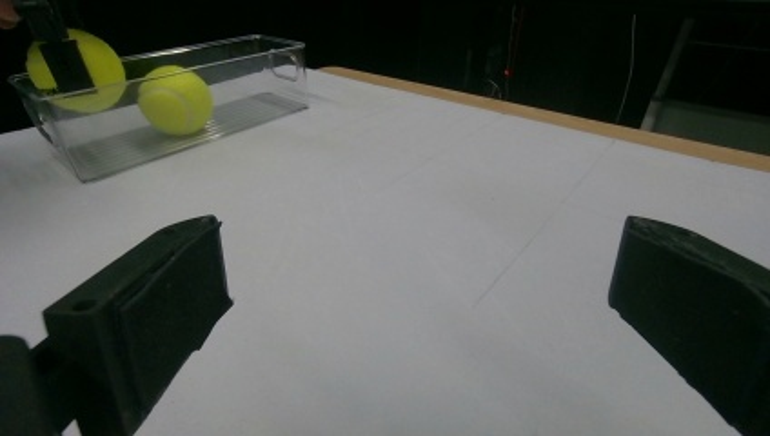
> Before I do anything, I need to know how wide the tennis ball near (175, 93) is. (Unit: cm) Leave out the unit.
6.3
